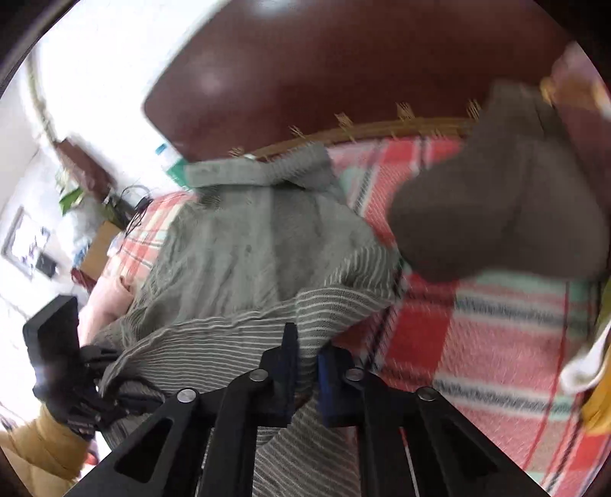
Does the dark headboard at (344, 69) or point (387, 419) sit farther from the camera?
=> dark headboard at (344, 69)
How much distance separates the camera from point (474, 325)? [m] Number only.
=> 0.131
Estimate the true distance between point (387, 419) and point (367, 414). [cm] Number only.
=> 0.6
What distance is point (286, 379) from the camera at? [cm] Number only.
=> 7.8
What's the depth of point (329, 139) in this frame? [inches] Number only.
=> 10.1
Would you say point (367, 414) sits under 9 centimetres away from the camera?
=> Yes
